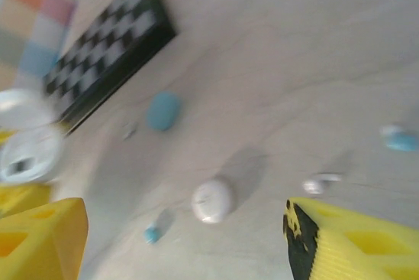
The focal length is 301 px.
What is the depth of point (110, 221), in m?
0.475
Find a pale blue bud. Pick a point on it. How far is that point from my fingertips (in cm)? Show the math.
Where the fingertips would meet: at (184, 213), depth ≈ 9.3 cm
Pale blue bud: at (401, 138), depth ≈ 26.5 cm
Forward = object depth - fingertip depth = 26.5 - 9.3 = 17.2 cm
Right of the fingertips ≈ 19.6 cm
Down from the fingertips ≈ 0.0 cm
Distance = √(forward² + right² + down²) = √(17.2² + 19.6² + 0.0²) = 26.1 cm
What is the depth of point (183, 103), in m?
0.456
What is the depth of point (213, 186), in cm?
35.4
